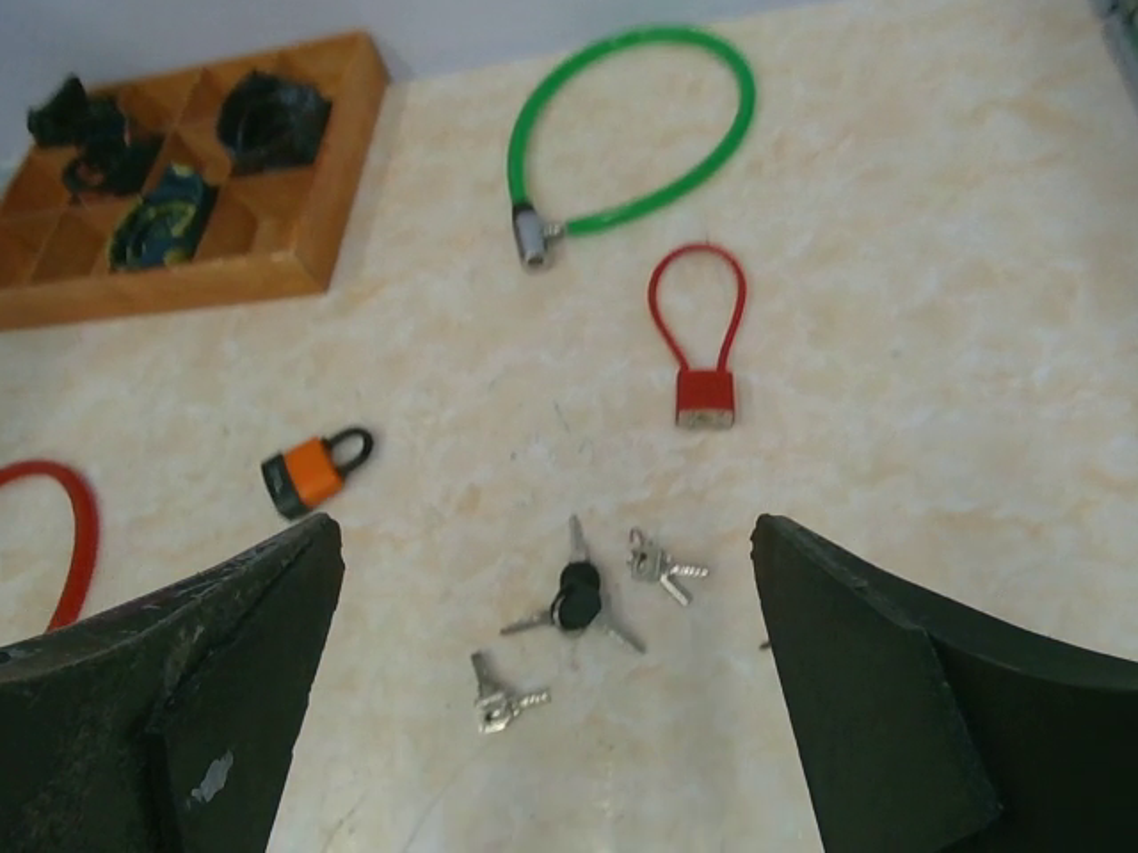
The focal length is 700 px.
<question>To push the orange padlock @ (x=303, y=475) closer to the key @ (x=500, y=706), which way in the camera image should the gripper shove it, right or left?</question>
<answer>Right.</answer>
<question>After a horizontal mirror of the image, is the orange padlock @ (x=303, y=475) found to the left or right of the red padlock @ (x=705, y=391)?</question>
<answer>Right.</answer>
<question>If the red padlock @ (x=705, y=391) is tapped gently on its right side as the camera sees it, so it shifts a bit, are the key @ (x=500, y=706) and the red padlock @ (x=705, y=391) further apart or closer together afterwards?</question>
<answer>Closer together.</answer>
